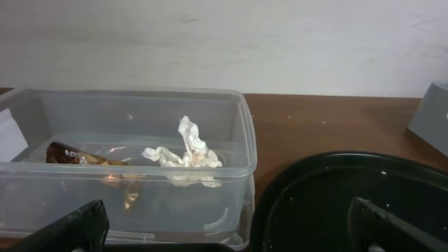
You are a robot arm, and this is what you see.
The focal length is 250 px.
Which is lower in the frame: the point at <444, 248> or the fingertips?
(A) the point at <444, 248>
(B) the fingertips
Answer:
(A)
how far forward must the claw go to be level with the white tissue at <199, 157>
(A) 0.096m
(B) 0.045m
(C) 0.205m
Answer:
(C)
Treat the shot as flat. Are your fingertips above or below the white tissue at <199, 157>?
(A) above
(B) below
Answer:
(B)
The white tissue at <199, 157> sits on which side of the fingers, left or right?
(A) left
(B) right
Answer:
(A)
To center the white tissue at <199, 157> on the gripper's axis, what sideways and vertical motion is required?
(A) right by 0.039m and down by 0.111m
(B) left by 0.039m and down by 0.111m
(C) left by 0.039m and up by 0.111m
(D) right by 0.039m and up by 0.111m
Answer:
(B)
